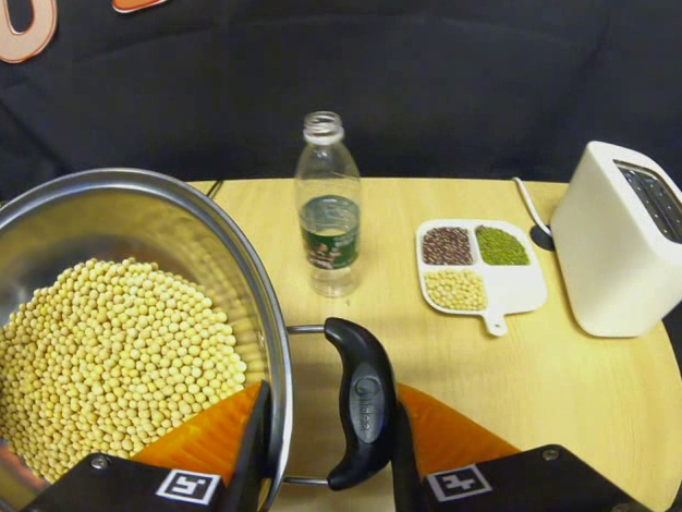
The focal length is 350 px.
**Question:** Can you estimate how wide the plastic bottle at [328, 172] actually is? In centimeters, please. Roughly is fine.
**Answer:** 5 centimeters.

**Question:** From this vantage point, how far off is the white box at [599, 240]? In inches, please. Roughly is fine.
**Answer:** 11 inches.

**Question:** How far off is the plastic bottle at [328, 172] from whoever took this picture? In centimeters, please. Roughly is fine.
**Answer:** 27 centimeters.

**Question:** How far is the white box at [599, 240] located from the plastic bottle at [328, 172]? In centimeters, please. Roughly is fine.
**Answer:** 28 centimeters.

